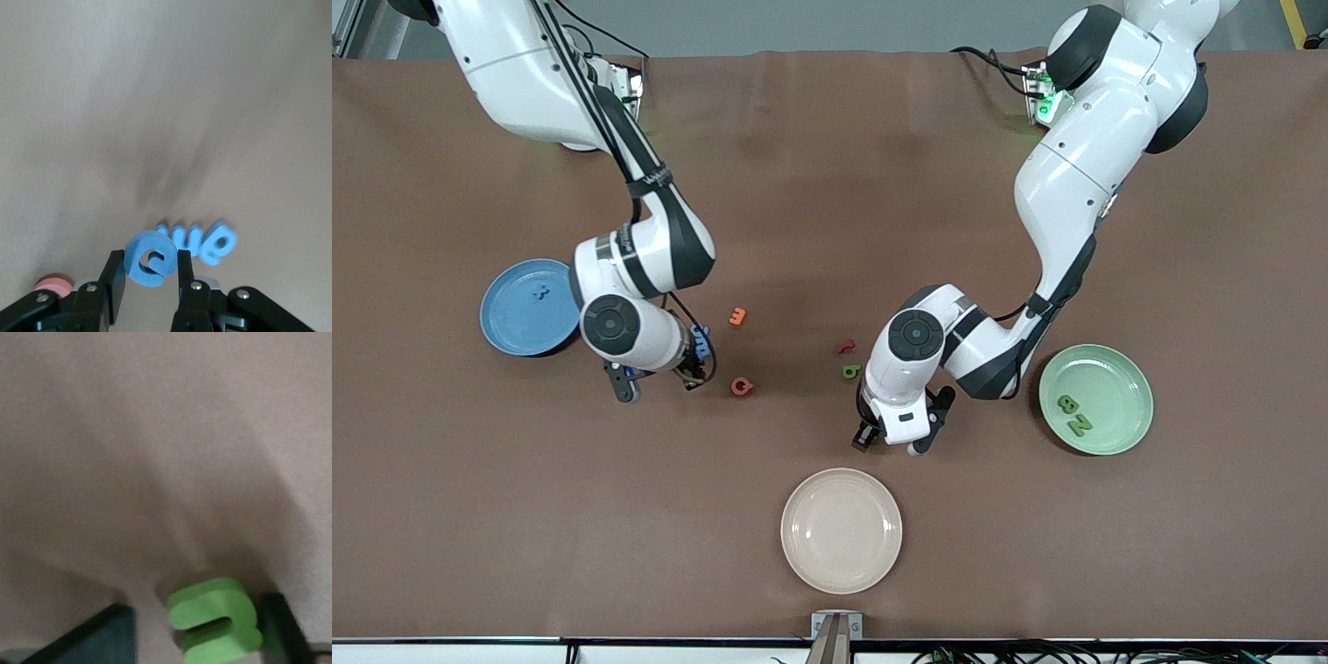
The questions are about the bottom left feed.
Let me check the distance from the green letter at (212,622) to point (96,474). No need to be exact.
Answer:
roughly 0.05 metres
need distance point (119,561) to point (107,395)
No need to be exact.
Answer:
roughly 0.05 metres
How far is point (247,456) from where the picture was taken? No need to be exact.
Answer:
roughly 0.14 metres
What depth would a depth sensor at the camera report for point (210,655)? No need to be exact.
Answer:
roughly 0.15 metres
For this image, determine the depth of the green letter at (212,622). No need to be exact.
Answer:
roughly 0.15 metres
